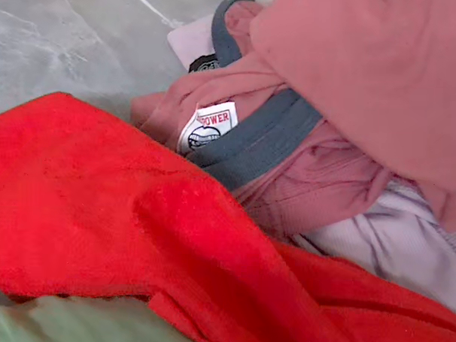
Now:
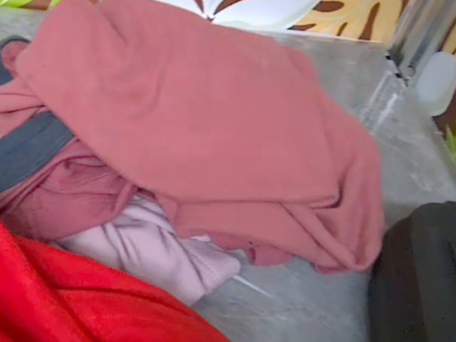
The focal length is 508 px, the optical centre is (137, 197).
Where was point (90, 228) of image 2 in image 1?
[340, 220]
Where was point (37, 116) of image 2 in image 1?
[277, 96]
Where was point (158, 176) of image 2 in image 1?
[427, 165]
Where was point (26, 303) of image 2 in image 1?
[297, 323]
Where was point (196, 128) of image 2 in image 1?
out of view
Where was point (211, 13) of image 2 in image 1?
out of view
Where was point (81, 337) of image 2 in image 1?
out of view
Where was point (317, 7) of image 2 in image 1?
out of view
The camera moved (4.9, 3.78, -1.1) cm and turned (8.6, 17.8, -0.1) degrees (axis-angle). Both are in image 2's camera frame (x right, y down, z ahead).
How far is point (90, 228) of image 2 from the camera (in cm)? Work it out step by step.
Same point in image 1: (340, 220)
Lens distortion: small
With the camera's turn undone = (340, 220) rotated by (-8.6, -17.8, 0.1) degrees = (174, 294)
Shift in x = 174 - 90 = 84 px
Pixels from centre = 174 - 137 = 37 px
Depth = (focal length * move right - pixels from centre * move ahead) / shift = (508 * 4.9 - 37 * (-1.1)) / 84 = (2489.2 - (-40.7)) / 84 = 2529.9 / 84 = 30.1 cm
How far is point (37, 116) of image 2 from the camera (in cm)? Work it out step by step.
Same point in image 1: (277, 96)
Lens distortion: small, but non-square pixels can throw off triangulation
Estimated depth: about 31.5 cm
